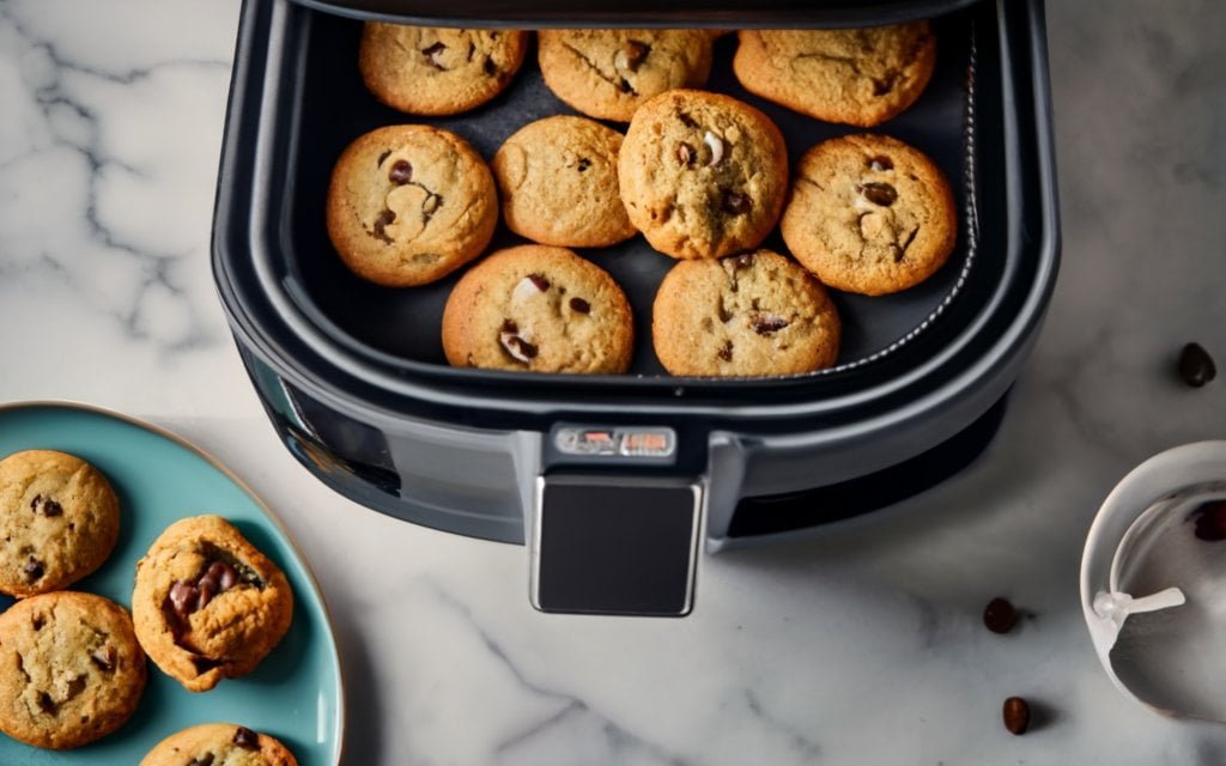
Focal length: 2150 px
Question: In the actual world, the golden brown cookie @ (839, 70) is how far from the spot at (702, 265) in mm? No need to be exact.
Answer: 75

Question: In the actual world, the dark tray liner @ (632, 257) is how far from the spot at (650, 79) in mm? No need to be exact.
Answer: 57

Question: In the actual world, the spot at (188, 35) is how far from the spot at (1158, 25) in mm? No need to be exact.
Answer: 348

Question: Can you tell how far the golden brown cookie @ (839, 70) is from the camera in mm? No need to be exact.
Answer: 669

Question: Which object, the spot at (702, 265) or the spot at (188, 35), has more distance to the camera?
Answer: spot at (188, 35)

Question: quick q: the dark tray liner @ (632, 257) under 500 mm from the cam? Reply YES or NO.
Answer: NO

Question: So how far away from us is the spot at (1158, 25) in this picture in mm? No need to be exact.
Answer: 772

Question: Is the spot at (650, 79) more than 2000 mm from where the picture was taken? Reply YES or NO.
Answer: NO

